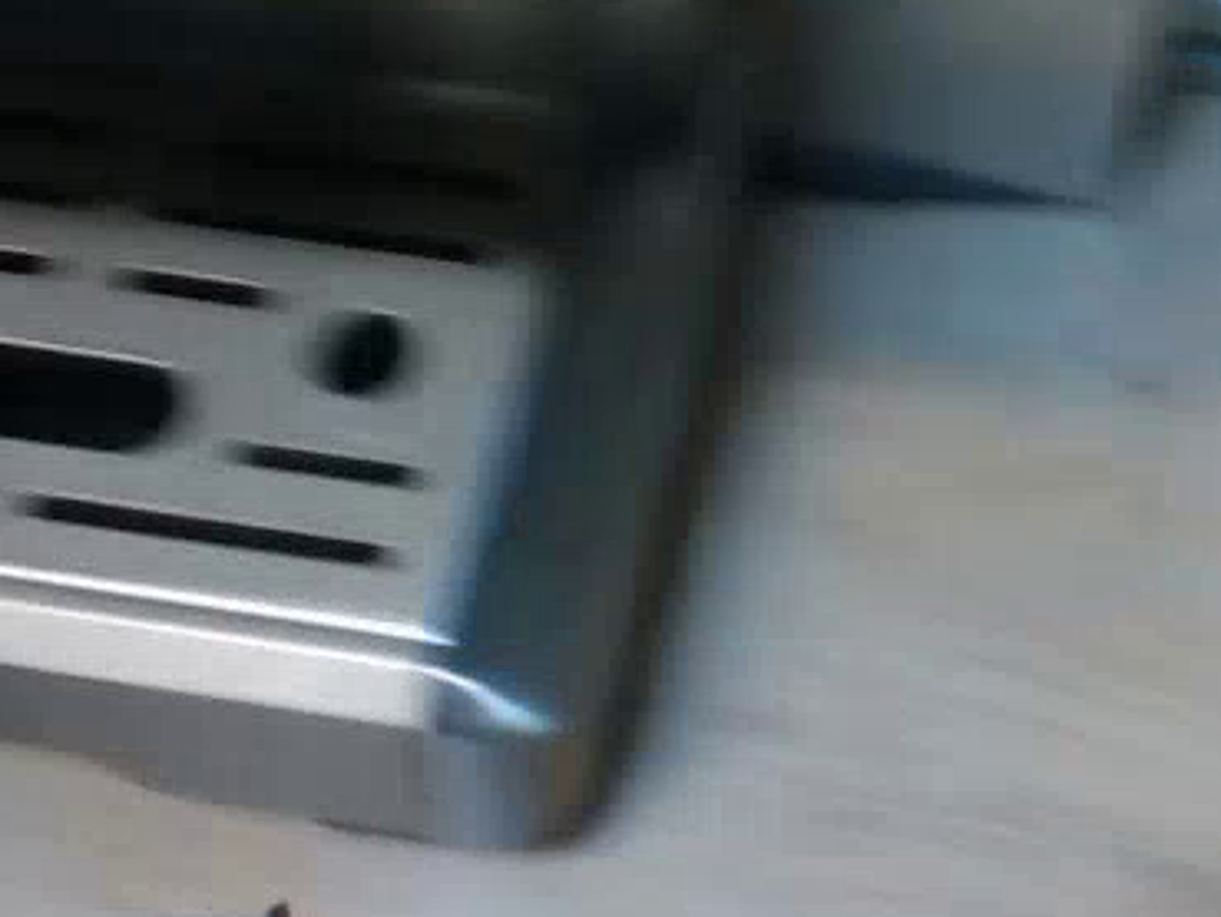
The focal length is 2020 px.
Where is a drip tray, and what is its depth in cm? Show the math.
Location: (137, 491)
Edge pixels: (151, 778), (208, 229)
Size in the image = √((208 − 151)² + (778 − 229)²) = 552 px
Real size ≈ 10.5 cm
Depth = focal length × real size / size in the image = 2020 × 10.5 / 552 = 38.4 cm
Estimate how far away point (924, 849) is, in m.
0.389
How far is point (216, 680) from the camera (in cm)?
35.6
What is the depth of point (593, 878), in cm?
38.9
